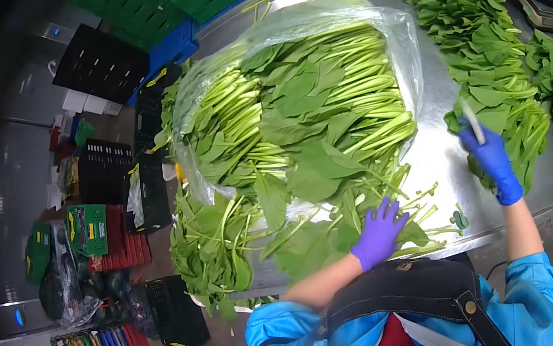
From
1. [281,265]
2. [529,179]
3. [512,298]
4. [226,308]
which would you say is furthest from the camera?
[226,308]

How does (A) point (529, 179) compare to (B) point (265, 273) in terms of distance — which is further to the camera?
(B) point (265, 273)

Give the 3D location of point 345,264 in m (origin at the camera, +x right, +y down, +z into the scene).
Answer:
(0.125, 0.166, 0.404)

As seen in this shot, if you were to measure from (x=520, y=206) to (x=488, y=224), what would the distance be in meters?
0.19

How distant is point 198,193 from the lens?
0.74 meters

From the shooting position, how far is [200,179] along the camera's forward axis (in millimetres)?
721

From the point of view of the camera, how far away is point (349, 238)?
1.594 feet

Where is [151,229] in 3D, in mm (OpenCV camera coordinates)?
(-1176, 464, 1978)

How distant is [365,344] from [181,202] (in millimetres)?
998

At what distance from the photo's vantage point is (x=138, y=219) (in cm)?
190.2

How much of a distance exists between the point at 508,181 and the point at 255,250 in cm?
63.6

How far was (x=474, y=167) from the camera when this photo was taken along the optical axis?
41.8cm

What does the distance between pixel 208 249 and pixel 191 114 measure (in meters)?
0.39

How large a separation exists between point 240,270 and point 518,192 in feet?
2.25

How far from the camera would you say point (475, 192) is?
41.1 centimetres

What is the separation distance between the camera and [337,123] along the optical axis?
0.47m

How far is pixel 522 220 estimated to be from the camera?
222 millimetres

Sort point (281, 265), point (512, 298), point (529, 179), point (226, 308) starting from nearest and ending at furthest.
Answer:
point (512, 298), point (529, 179), point (281, 265), point (226, 308)

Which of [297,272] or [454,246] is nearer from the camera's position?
[454,246]

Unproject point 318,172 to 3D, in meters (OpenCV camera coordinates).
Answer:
(0.083, 0.000, 0.483)

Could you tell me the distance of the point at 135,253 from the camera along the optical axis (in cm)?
191.2

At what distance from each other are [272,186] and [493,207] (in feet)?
1.82
